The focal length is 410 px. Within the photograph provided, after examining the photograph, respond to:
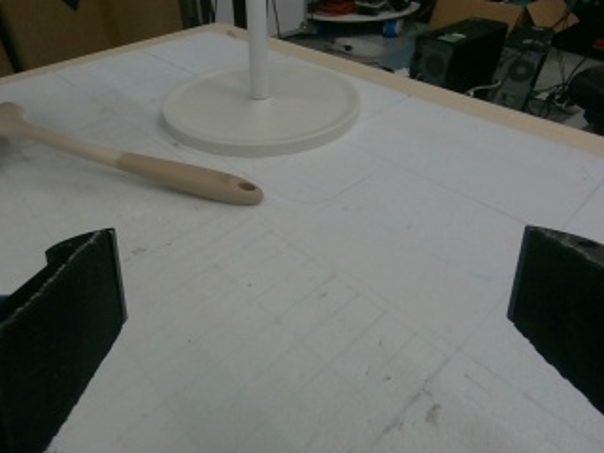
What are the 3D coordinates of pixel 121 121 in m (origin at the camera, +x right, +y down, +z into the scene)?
(-0.188, -0.109, 0.414)

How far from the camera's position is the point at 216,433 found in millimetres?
181

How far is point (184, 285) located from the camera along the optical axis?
24.6 centimetres

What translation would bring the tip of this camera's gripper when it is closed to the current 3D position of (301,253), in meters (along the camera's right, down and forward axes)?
(-0.001, 0.011, 0.156)

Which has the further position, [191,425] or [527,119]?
[527,119]

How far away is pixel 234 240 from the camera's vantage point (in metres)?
0.278

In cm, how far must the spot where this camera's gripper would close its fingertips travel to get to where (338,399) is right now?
11.3

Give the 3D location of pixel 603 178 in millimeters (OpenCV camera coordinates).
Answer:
(237, -38, 340)

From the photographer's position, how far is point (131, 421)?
0.183 meters

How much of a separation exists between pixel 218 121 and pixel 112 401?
10.79 inches

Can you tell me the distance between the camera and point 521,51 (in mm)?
1500

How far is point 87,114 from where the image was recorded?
0.430m

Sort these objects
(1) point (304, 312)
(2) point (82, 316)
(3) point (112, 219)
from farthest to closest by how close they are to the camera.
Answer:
(3) point (112, 219) → (1) point (304, 312) → (2) point (82, 316)

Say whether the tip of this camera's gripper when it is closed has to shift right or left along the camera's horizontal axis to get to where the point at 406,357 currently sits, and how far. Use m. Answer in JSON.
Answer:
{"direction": "right", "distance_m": 0.053}

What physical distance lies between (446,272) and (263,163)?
0.576ft

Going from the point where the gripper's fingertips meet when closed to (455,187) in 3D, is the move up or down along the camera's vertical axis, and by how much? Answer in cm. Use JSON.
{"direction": "up", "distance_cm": 3.7}

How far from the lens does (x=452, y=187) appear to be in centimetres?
32.8

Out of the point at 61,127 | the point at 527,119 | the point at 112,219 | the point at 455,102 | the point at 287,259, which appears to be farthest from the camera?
the point at 455,102

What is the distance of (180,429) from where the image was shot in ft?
0.595

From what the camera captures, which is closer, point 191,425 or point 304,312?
point 191,425

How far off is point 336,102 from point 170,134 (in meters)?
0.170

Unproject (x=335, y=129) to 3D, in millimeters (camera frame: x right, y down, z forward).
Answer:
(30, -90, 382)

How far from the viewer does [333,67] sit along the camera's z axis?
55.1 cm

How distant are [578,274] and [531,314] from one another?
0.050ft

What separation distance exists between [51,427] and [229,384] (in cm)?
14.5

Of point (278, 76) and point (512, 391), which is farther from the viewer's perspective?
point (278, 76)

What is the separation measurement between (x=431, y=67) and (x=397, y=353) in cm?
157.4
